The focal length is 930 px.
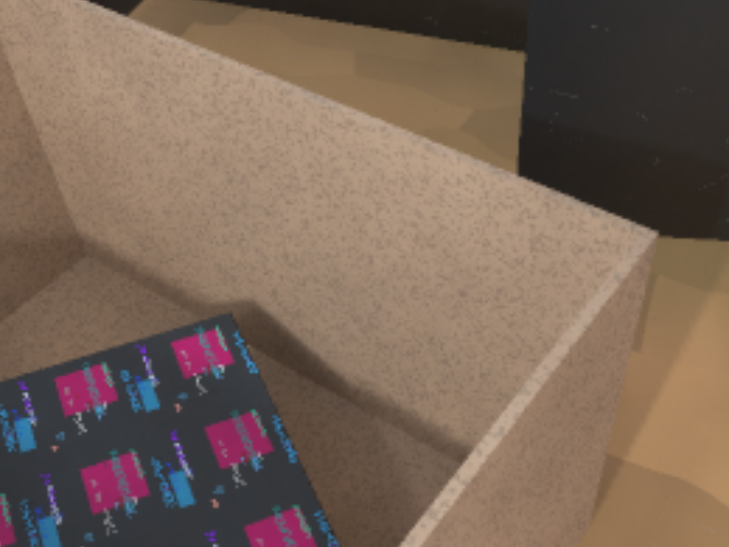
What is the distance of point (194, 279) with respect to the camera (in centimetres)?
59.1

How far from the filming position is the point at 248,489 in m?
0.448

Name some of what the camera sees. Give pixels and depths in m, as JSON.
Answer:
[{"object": "box", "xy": [144, 537], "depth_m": 0.430}]

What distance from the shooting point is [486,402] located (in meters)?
0.472

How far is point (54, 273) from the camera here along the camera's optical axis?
2.148 ft

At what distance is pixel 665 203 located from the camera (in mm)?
487

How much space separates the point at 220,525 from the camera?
1.424 ft

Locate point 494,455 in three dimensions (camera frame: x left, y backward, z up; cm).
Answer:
(-4.0, -28.2, -5.7)

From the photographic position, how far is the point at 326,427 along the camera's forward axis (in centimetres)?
55.3

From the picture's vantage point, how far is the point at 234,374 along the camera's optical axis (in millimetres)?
500
